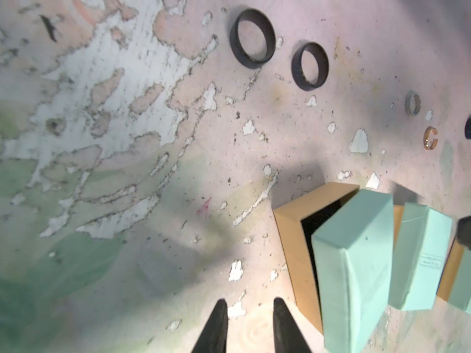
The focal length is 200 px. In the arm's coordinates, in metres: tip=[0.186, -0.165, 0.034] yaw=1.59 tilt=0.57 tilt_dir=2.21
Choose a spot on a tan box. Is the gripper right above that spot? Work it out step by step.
Tan box: pixel (292, 226)
Where the gripper would land: (232, 277)
Gap right in the image: about 0.029 m
Gap up in the image: about 0.028 m
Image right, in the arm's axes = (cos(yaw), sin(yaw)) = (cos(1.59), sin(1.59)) = (-0.019, 1.000)
Image up, in the arm's axes = (-sin(yaw), cos(yaw)) = (-1.000, -0.019)
Move = gap right * image right + gap up * image up = 0.029 * (-0.019, 1.000) + 0.028 * (-1.000, -0.019) = (-0.029, 0.028) m
Target = tip + move = (0.186, -0.165) + (-0.029, 0.028) = (0.157, -0.137) m
Distance to move = sqrt((-0.029)^2 + 0.028^2) = 0.040 m
Lined up (within 0.02 m)? 0.040 >= 0.02, so no
